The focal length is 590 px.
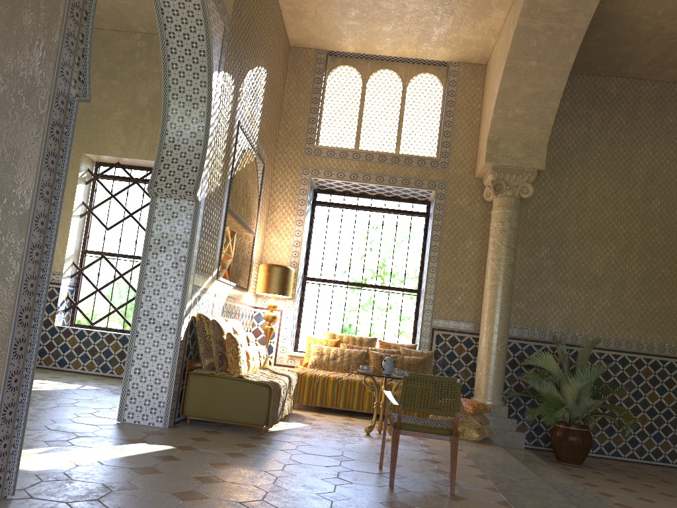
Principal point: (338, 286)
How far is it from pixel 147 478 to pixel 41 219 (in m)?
2.49

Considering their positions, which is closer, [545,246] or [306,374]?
[306,374]

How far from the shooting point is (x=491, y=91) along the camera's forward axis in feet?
39.6

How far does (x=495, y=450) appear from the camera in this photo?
9435 millimetres

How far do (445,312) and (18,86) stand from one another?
10.1m

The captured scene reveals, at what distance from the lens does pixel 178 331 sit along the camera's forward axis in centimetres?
791

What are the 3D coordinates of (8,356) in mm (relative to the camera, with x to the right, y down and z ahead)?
(-2360, 496, 4183)

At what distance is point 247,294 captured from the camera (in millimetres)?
11980

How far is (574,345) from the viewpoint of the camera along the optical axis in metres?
12.6

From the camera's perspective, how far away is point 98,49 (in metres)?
13.7

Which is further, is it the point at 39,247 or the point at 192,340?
the point at 192,340

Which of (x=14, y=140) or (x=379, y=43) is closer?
(x=14, y=140)

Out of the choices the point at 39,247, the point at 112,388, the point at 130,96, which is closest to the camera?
the point at 39,247

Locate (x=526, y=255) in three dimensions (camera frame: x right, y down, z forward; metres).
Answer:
(4.11, -0.68, 12.78)

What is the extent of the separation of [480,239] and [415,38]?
4.51 metres

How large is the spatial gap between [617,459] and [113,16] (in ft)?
47.8

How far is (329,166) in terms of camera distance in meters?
13.2

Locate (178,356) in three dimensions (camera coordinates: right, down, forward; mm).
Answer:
(-2161, 945, 7889)

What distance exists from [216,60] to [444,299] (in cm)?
701

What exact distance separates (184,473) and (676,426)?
1090 cm

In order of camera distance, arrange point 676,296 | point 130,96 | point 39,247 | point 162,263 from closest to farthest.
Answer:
1. point 39,247
2. point 162,263
3. point 676,296
4. point 130,96

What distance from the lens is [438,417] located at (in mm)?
10320

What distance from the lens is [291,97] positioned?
13.4m
